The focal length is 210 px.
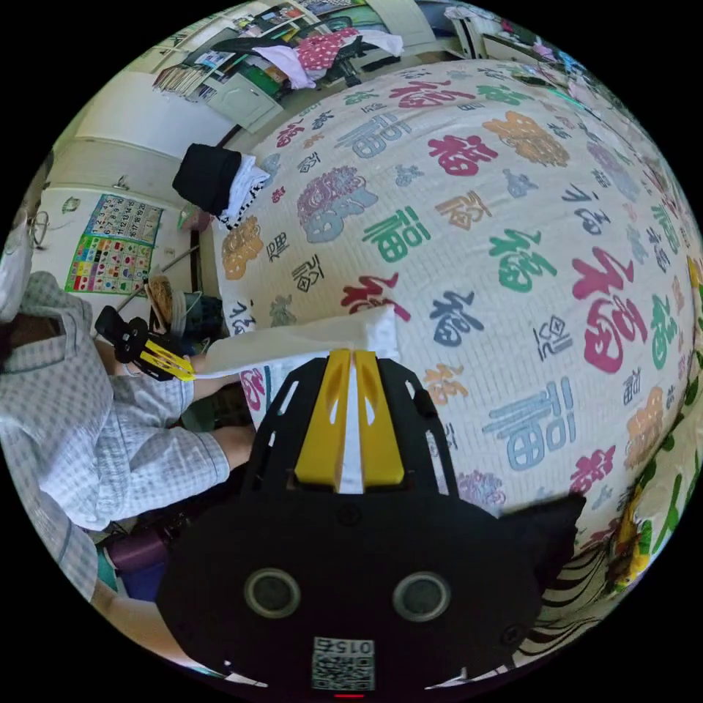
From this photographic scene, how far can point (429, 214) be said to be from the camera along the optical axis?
0.804 ft

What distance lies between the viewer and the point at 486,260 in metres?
0.220

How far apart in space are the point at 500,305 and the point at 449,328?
0.076 meters

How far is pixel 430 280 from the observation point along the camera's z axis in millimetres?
255

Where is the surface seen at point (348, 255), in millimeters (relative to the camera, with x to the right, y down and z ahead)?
(-7, -161, 302)

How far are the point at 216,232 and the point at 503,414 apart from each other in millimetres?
777

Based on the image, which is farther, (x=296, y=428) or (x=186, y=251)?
(x=186, y=251)

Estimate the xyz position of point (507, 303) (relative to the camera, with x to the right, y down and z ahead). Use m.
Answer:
(0.198, -0.069, 0.215)

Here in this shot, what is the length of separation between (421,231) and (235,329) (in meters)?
0.426

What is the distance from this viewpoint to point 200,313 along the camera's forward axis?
0.941 meters

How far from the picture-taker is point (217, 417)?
0.599 m

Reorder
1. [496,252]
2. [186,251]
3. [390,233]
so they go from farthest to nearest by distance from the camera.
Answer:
[186,251]
[390,233]
[496,252]

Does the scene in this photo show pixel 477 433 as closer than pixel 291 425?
No

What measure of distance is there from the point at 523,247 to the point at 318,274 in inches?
12.46

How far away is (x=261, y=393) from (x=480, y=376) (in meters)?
0.405

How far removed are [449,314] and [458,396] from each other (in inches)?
4.31

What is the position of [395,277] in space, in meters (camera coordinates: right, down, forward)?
(0.060, -0.112, 0.274)

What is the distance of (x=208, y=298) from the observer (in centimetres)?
102.0

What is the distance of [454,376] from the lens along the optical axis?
9.97 inches

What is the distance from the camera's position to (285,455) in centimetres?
6.4

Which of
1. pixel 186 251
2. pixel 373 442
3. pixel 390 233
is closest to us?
pixel 373 442

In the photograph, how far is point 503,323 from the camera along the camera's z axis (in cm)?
22.0

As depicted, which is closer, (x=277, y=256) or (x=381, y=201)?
(x=381, y=201)
